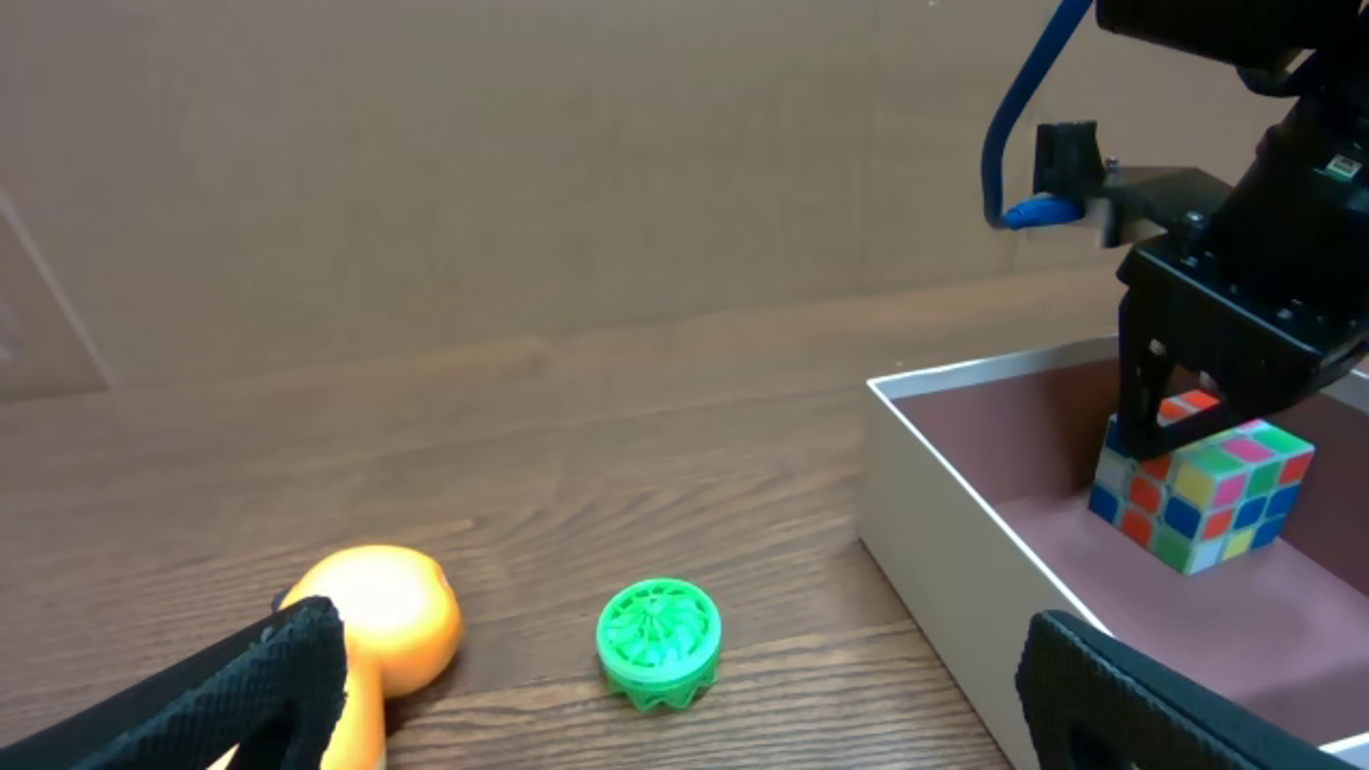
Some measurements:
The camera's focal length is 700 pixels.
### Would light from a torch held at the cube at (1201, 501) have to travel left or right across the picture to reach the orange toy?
left

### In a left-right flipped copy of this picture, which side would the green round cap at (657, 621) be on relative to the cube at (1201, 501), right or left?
right

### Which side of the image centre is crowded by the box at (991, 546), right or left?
right

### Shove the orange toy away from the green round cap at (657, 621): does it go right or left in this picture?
left

